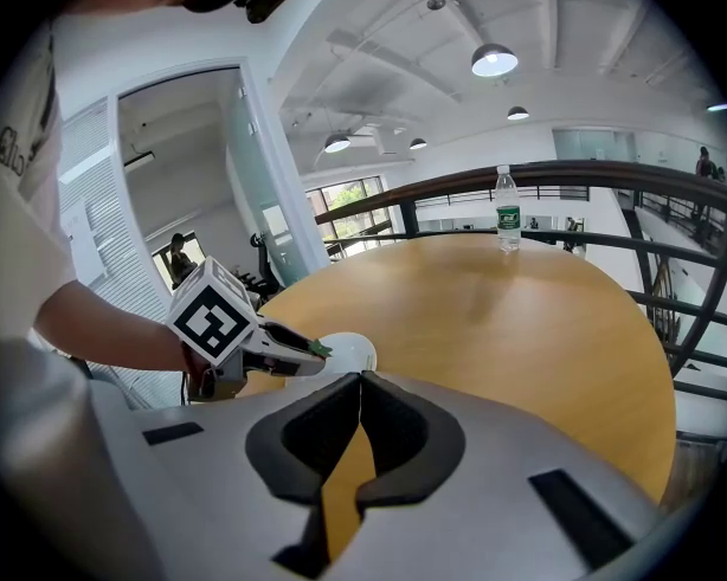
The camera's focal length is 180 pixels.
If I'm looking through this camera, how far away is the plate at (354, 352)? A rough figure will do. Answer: Approx. 29cm
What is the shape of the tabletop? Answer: Round
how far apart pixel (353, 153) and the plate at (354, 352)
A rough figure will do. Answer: Approx. 547cm
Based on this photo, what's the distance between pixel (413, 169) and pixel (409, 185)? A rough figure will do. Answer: Approx. 656cm
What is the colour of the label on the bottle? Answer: The label on the bottle is predominantly green.
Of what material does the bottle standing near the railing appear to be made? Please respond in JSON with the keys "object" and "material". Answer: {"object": "bottle", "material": "clear plastic"}
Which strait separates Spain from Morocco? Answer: The Strait of Gibraltar
